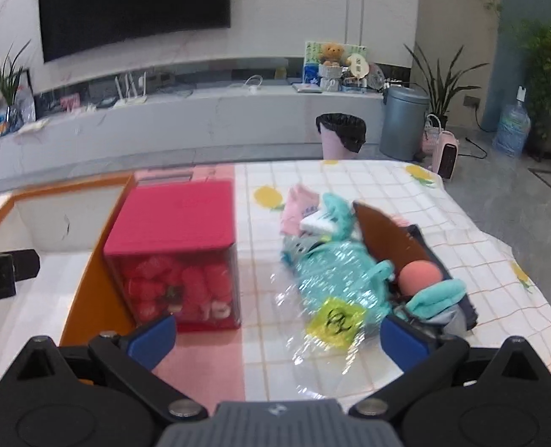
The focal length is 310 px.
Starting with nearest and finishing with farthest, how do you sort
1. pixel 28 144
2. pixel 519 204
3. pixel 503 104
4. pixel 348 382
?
1. pixel 348 382
2. pixel 519 204
3. pixel 28 144
4. pixel 503 104

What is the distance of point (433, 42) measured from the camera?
67.84 inches

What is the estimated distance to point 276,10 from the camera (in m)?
1.564

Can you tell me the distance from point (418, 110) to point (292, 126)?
0.720 metres

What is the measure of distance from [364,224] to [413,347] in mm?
280

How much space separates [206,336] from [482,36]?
2.607 m

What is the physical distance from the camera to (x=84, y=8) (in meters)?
1.268

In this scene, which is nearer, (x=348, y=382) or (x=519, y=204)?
(x=348, y=382)

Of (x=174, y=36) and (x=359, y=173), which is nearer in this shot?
(x=359, y=173)

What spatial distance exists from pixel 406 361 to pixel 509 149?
8.839ft

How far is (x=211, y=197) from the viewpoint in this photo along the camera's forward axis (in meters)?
0.313

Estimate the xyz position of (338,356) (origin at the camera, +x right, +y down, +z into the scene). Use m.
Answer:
(0.063, 0.132, 0.292)

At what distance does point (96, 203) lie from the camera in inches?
14.75

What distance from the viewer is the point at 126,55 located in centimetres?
159.0

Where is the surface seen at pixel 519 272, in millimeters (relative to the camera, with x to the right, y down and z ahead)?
(397, 74, 398)

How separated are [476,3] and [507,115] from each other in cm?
91.9

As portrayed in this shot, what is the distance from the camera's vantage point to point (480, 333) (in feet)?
0.988

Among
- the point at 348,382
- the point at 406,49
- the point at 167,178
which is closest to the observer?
the point at 348,382

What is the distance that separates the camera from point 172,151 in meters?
1.738

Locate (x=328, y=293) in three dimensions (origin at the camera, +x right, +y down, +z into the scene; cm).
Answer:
(5.4, 7.2, 31.6)

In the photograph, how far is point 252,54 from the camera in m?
1.720

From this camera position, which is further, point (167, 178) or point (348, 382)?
point (167, 178)

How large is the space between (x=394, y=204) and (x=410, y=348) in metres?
0.462
